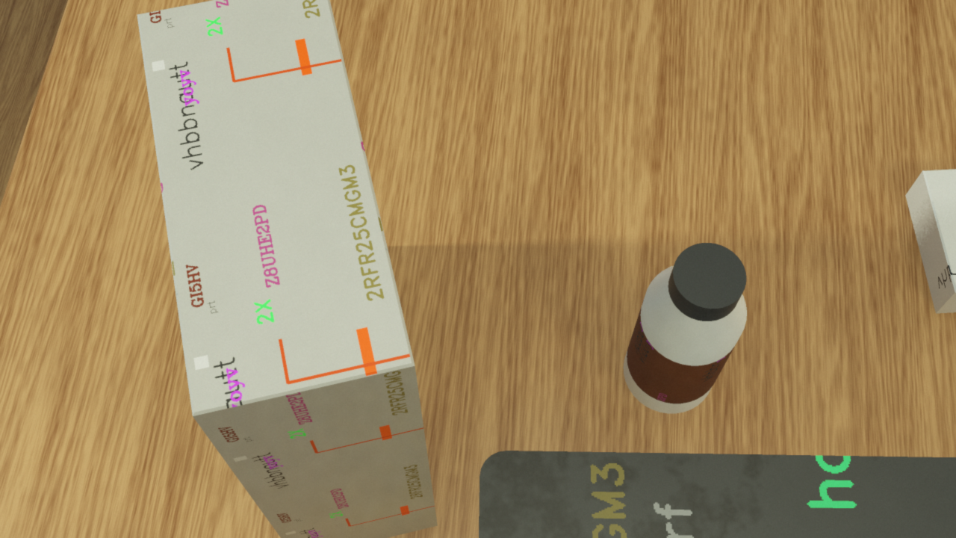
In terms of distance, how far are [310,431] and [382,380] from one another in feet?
0.133

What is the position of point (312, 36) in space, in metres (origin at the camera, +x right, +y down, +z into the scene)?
(-0.057, -0.080, 0.387)

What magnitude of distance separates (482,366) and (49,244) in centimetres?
23.7

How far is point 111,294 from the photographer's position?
57.7cm

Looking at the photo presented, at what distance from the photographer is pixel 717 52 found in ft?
2.108

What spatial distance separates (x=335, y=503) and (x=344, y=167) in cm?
15.2

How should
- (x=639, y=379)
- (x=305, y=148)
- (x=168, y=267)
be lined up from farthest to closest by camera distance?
(x=168, y=267) → (x=639, y=379) → (x=305, y=148)

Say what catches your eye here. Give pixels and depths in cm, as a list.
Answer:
- box [284, 269]: 34.9 cm

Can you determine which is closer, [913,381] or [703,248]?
[703,248]

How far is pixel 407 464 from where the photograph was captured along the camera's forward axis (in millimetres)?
424

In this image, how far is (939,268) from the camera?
56.4 centimetres

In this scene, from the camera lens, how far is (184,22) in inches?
15.35

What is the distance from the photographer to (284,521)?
1.488 feet

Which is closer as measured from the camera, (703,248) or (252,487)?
(252,487)

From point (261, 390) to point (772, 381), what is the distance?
30.8 cm

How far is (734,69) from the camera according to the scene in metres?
0.638

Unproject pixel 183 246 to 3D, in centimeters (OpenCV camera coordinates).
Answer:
(-9.2, -0.7, 35.2)

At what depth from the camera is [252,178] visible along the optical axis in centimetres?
36.3
